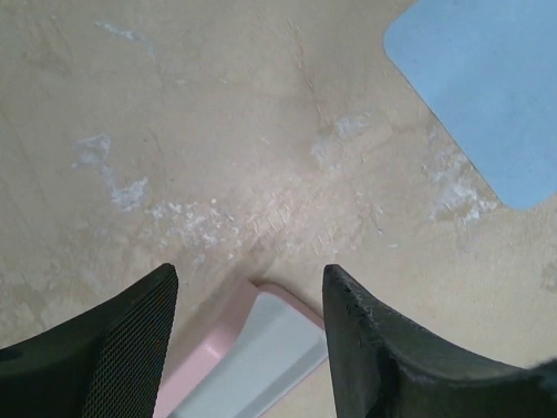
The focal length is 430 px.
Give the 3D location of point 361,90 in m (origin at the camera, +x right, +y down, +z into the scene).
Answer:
(0.048, -0.069, 0.250)

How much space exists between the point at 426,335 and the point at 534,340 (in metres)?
0.248

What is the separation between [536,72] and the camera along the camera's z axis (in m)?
0.232

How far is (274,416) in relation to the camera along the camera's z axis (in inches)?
13.44

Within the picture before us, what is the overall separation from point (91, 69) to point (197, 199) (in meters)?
0.107

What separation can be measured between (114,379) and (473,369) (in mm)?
67

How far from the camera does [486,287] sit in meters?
0.277

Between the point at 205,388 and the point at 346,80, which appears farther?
the point at 205,388

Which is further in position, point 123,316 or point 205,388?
point 205,388

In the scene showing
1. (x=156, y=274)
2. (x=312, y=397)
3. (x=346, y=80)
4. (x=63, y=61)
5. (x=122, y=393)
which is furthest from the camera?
(x=312, y=397)

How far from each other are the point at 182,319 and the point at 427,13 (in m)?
0.261

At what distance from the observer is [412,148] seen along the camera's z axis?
25.6cm

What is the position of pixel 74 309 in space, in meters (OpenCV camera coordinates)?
(-0.161, 0.080, 0.338)

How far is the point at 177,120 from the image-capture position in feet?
0.896

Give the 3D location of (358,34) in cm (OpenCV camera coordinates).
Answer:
(4.5, -9.8, 24.0)

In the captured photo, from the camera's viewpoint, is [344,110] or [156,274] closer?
[156,274]

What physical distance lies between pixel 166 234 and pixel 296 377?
0.144 meters

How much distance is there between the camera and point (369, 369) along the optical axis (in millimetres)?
85

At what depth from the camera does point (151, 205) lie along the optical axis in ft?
0.974

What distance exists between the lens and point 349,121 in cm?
25.7

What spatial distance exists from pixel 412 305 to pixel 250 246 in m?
0.115

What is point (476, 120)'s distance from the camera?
0.803 ft

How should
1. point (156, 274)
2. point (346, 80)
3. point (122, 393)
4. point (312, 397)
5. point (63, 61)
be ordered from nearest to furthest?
point (122, 393) < point (156, 274) < point (346, 80) < point (63, 61) < point (312, 397)
